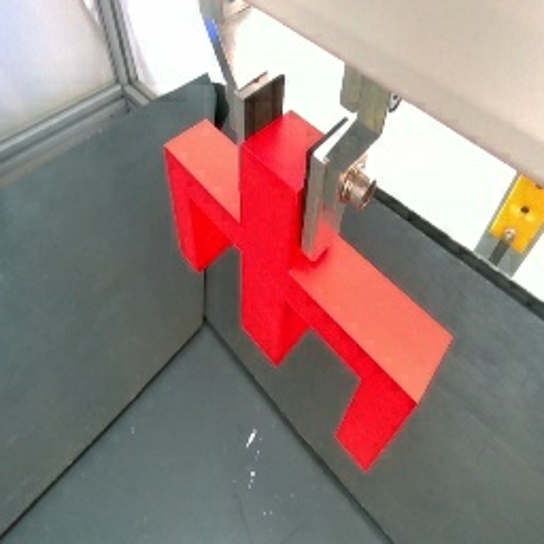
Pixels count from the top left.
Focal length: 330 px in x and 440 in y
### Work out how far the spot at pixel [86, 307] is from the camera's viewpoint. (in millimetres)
350 mm

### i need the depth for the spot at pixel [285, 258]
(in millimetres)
142 mm

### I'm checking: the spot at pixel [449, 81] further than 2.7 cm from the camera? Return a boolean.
true

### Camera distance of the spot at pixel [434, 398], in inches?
11.8 in

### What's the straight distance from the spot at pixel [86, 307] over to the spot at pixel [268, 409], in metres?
0.216 m

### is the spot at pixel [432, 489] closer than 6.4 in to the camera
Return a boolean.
false

